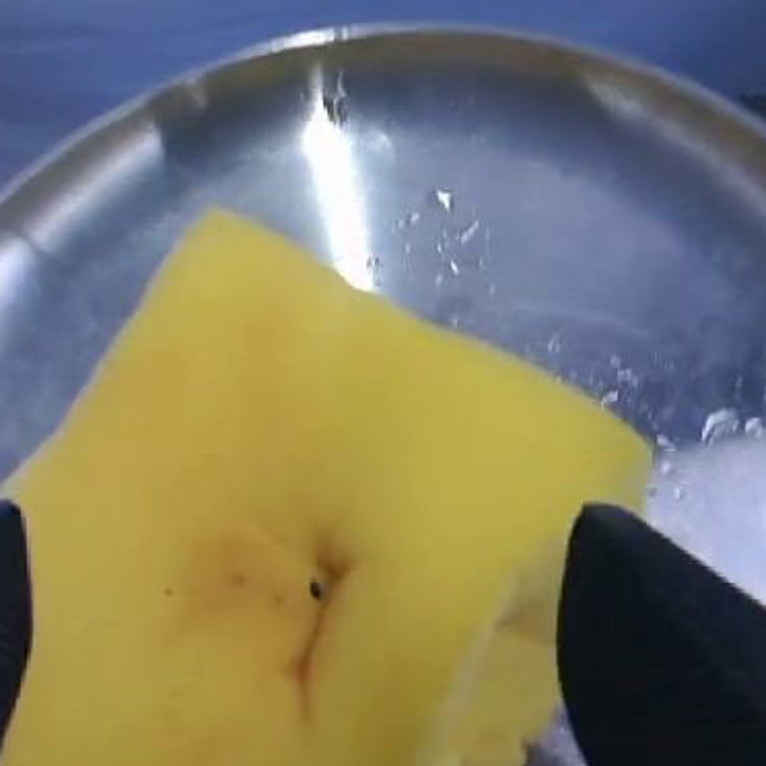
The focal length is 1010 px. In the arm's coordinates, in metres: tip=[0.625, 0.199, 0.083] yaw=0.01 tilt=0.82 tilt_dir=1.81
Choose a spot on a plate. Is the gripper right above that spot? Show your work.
Plate: pixel (552, 198)
Going straight down, the gripper lands at: (349, 679)
Error right in the picture ≈ 0.045 m
Error up in the picture ≈ 0.126 m
Picture right, in the arm's axes = (cos(yaw), sin(yaw)) = (cos(0.01), sin(0.01)) = (1.000, 0.010)
Picture up, in the arm's axes = (-sin(yaw), cos(yaw)) = (-0.010, 1.000)
Move = error right × picture right + error up × picture up = 0.045 × (1.000, 0.010) + 0.126 × (-0.010, 1.000) = (0.044, 0.126) m
Target = tip + move = (0.625, 0.199) + (0.044, 0.126) = (0.669, 0.325) m
Length of the move = √(0.044² + 0.126²) = 0.133 m
Lined up (within 0.02 m)? 0.133 ≥ 0.02, so no
